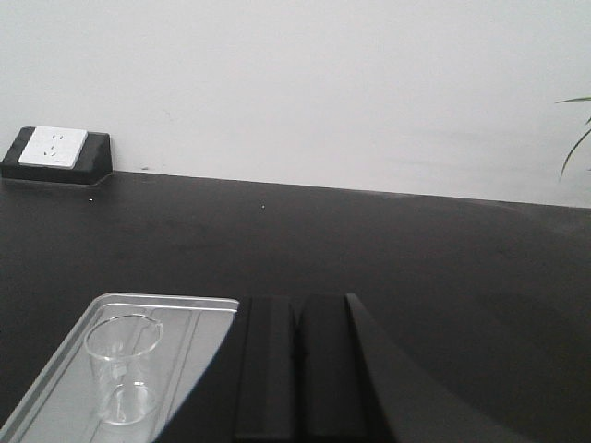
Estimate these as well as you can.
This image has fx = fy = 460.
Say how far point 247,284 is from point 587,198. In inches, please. Just about 27.7 in.
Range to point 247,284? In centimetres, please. It's roughly 50.0 cm from the lens.
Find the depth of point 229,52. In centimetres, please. Somewhere near 76.2 cm.
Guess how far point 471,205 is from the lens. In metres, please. It's about 0.821 m away.
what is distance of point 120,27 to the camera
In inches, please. I'd estimate 29.5 in.
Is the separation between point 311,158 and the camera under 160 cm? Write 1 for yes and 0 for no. 1
